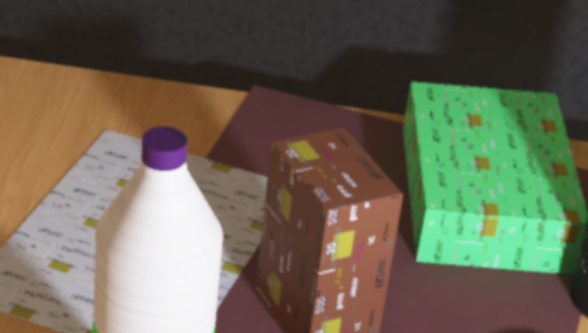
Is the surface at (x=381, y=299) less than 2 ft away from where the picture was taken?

no

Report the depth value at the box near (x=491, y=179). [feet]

4.7 ft, roughly.

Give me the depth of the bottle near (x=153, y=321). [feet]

It's about 3.4 ft away.

